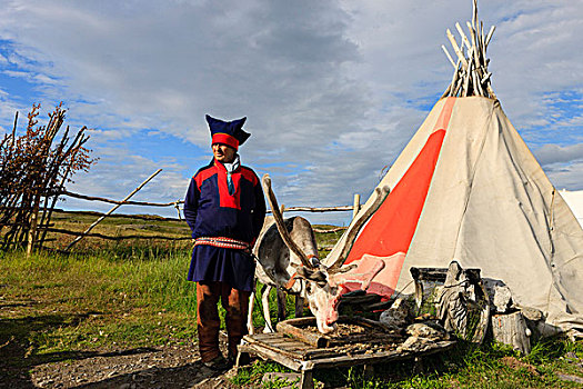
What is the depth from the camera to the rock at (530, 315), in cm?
471.9
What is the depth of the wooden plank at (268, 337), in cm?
382.8
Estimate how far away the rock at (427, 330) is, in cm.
396.9
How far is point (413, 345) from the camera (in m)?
3.71
